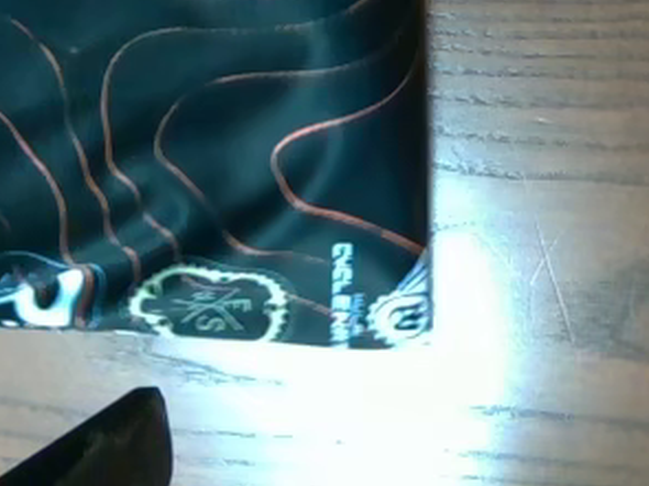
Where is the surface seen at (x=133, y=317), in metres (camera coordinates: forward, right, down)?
(0.219, -0.054, 0.021)

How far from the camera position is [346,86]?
0.585 feet

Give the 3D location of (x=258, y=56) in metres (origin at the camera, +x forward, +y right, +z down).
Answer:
(0.179, -0.016, -0.047)

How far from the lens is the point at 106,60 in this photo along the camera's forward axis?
0.187 m

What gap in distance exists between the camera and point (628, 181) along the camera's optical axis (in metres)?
0.180

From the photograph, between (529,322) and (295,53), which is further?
(529,322)

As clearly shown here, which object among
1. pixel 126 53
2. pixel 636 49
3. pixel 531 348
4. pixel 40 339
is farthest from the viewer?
pixel 40 339

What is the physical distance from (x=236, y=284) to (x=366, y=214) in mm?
43

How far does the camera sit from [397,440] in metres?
0.233

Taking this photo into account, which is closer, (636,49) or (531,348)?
(636,49)

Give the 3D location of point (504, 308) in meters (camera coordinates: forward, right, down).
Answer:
(0.204, 0.053, 0.019)

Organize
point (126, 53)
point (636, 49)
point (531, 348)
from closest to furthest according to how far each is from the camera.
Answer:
point (636, 49), point (126, 53), point (531, 348)

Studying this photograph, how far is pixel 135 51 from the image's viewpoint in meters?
0.184

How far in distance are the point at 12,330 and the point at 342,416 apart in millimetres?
104

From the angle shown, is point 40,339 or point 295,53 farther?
point 40,339

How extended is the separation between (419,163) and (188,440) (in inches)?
4.88

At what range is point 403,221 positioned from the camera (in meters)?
0.193

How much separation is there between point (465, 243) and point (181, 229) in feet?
0.256

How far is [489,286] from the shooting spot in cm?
20.2

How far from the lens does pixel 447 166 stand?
187mm

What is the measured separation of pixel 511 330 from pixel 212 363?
0.302 ft

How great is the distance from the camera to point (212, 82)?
0.606ft

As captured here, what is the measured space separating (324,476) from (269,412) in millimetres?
31
